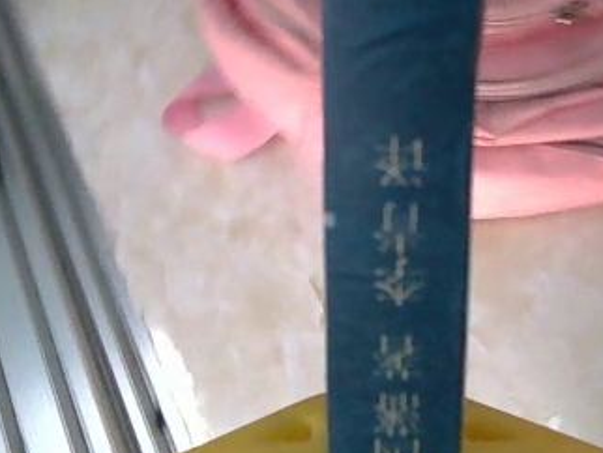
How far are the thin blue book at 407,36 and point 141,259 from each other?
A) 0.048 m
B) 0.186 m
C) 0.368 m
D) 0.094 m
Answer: C)
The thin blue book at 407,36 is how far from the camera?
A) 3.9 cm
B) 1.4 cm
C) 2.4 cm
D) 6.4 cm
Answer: A)
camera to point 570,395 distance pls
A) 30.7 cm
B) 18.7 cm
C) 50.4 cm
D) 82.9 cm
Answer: A)
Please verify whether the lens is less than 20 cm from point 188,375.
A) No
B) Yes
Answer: A)
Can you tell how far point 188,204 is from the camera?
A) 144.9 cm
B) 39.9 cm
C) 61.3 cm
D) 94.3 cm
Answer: B)
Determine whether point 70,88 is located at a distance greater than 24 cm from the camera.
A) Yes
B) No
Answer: A)
